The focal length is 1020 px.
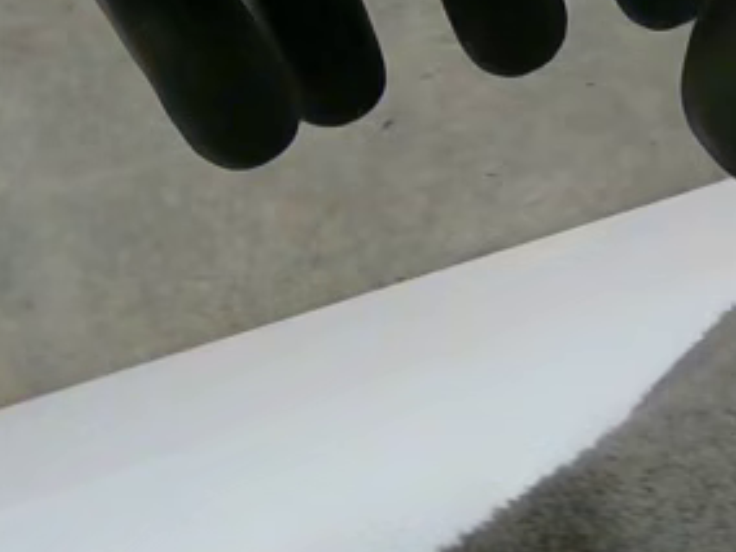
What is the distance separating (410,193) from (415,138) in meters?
0.035

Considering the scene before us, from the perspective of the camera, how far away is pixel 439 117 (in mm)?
634

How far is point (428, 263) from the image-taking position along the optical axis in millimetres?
658

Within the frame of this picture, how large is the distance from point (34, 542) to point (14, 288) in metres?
0.236

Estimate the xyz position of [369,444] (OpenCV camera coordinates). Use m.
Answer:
(0.002, 0.068, 0.434)

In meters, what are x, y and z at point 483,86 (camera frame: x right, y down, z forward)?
(0.072, -0.119, 0.629)

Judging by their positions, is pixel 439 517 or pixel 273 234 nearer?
pixel 439 517

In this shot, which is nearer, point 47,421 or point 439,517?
point 439,517

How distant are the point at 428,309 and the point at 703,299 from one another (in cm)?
17.0

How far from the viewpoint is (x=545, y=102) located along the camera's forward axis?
633 millimetres

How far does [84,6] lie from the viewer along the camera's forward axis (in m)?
0.610

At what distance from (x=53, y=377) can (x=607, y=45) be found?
1.315ft

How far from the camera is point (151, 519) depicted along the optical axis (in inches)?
17.27

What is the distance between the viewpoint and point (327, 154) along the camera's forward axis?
25.11 inches

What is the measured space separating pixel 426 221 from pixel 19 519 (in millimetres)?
286

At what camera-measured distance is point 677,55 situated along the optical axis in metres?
0.627

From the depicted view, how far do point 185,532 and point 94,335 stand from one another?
0.899 ft

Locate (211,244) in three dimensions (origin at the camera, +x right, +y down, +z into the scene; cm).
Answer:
(-9.4, -2.1, 65.1)

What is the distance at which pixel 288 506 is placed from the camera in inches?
15.95

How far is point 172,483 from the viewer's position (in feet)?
1.529
